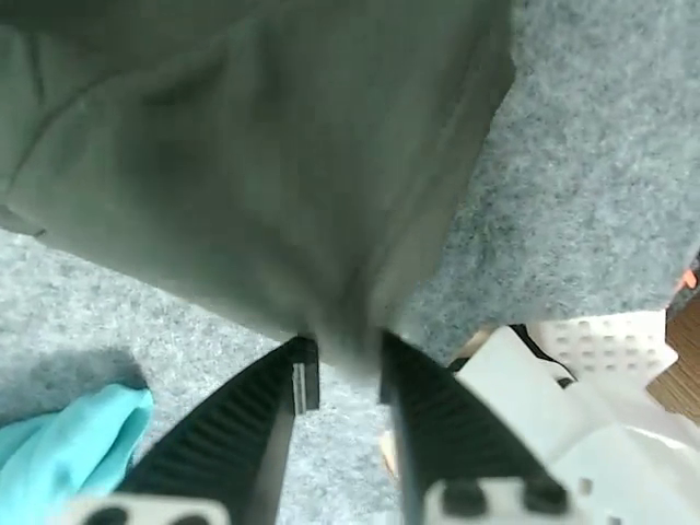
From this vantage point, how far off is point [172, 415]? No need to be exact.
~182 mm
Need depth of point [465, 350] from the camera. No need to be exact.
~185 mm
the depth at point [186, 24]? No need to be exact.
~128 mm
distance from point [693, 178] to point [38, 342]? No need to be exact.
~234 mm
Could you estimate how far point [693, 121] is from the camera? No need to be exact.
~171 mm
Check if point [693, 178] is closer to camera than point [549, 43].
No
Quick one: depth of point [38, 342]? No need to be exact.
~158 mm
